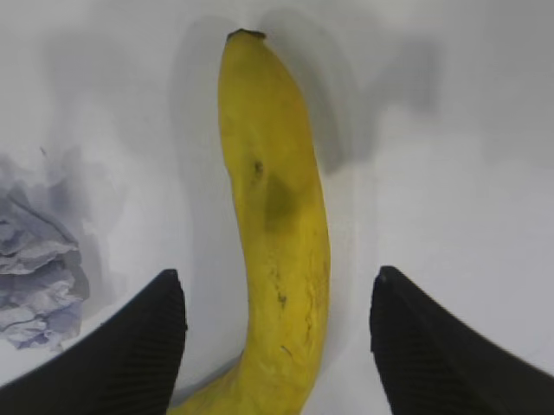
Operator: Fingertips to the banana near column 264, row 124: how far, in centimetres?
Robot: Approximately 5.3 centimetres
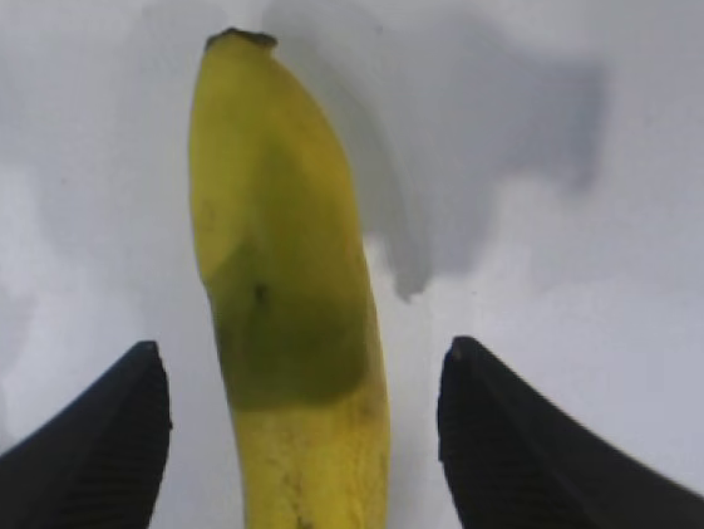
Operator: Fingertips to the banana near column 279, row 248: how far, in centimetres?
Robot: Approximately 2.4 centimetres
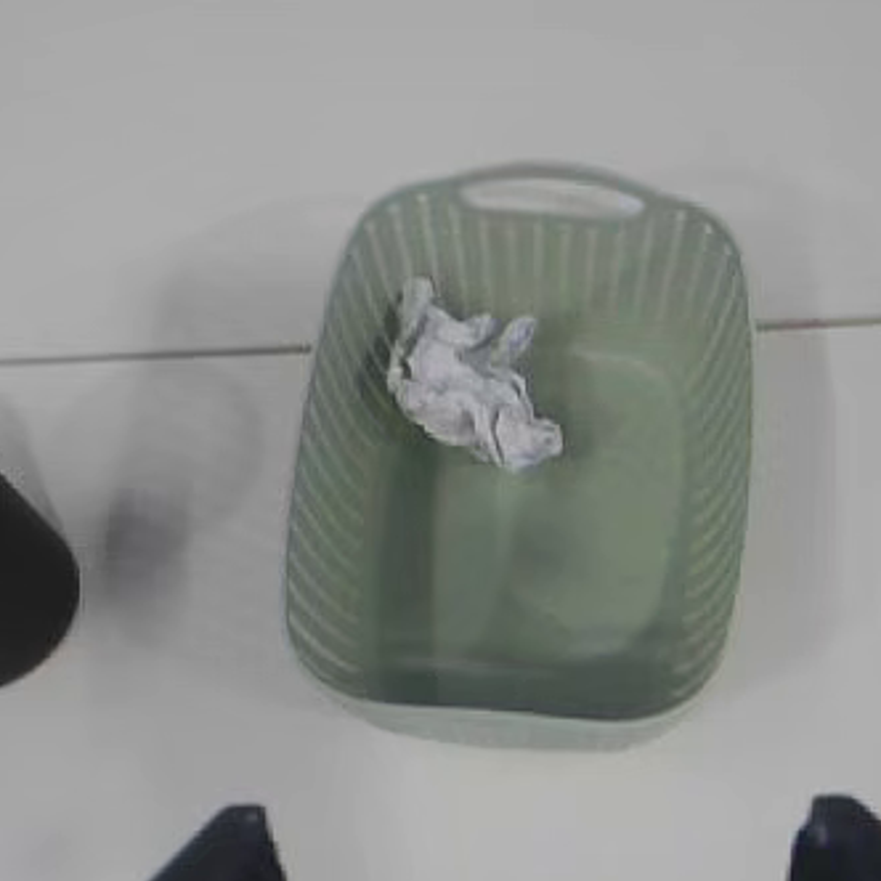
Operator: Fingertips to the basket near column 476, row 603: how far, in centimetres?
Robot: Approximately 40.1 centimetres
